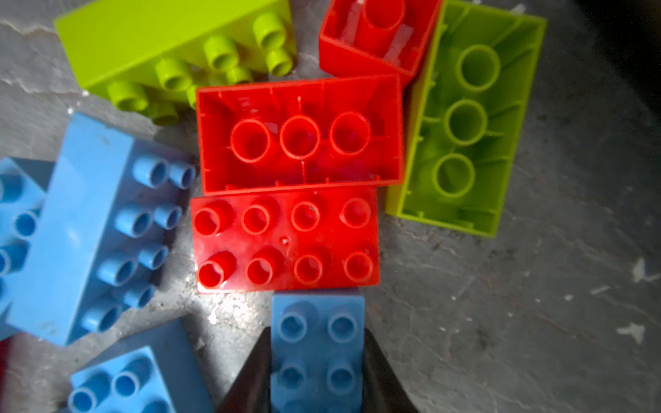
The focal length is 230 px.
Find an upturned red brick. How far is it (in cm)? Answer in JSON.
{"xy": [300, 131], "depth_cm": 7.7}
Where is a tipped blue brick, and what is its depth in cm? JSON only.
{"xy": [89, 229], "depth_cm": 6.8}
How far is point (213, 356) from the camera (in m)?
0.102
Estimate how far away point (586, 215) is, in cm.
9.5
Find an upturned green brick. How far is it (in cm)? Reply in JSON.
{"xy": [464, 121], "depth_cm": 7.6}
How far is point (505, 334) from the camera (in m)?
0.098
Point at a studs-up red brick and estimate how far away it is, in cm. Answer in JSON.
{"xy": [285, 239], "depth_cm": 7.9}
